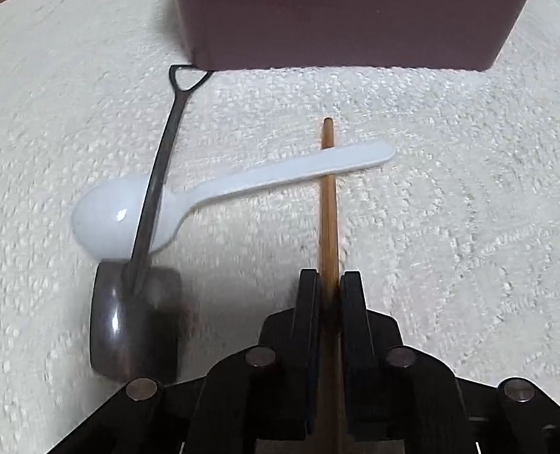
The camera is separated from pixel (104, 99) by 171 millimeters.
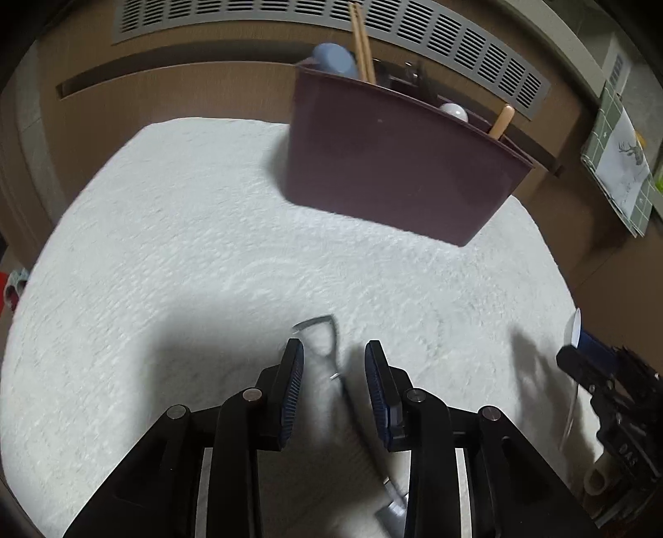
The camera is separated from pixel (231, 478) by 43 millimeters.
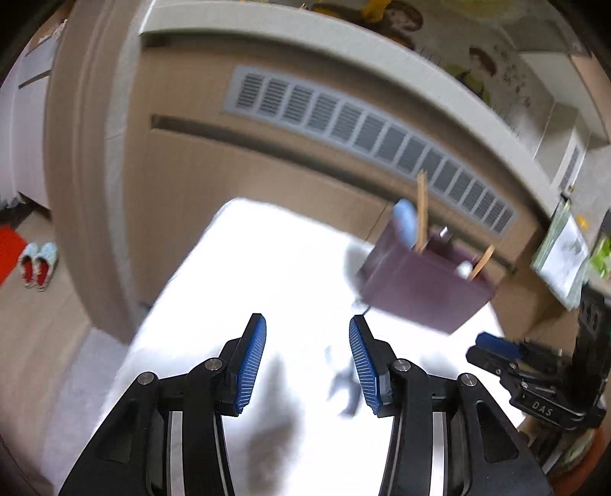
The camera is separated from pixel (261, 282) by 256 millimeters.
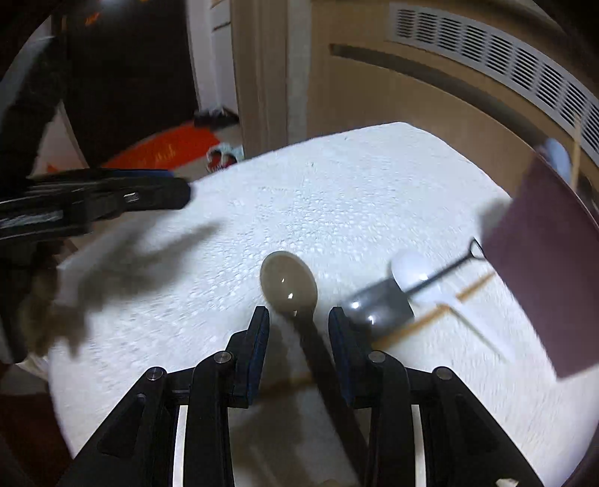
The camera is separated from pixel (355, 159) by 222 millimeters.
